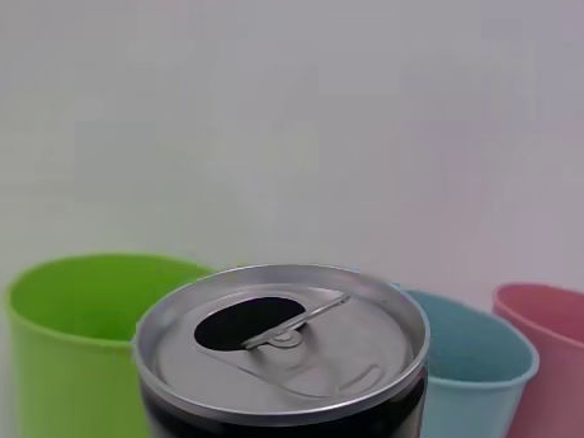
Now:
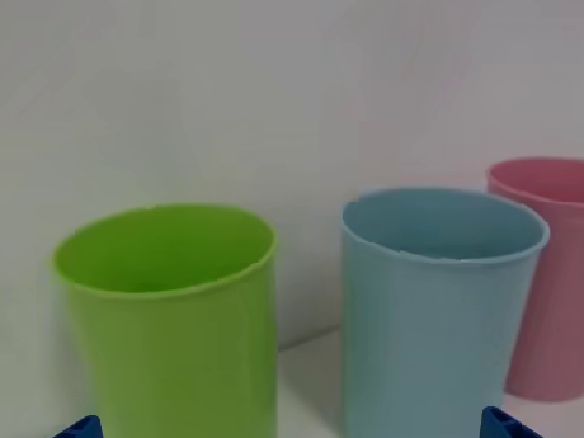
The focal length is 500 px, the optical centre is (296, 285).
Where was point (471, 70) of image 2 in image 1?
[497, 187]
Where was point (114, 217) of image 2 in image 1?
[91, 260]
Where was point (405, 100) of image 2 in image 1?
[422, 204]
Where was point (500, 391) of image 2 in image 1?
out of view
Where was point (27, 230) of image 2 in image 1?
[4, 255]
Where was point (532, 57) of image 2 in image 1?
[564, 186]
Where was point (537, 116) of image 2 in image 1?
[564, 245]
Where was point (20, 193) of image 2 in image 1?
[6, 218]
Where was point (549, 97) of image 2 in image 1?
[578, 228]
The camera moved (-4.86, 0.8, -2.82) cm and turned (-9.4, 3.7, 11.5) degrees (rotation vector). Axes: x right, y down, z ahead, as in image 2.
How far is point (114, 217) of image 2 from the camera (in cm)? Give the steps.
Same point in image 1: (91, 260)
Lens distortion: small
Without the rotation = (91, 260) rotated by (9.4, -3.7, -11.5) degrees = (39, 222)
Parallax in x = 39 - 114 = -75 px
Pixels from centre = 39 - 296 = -257 px
Depth = (focal length * move right - pixels from centre * move ahead) / parallax = (500 * (-4.86) - (-257) * (-2.82)) / (-75) = (-2430 - 724.74) / (-75) = -3154.74 / (-75) = 42.1 cm
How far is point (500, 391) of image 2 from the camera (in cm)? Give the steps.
Same point in image 1: out of view, so can't triangulate
Estimated depth: about 43.3 cm
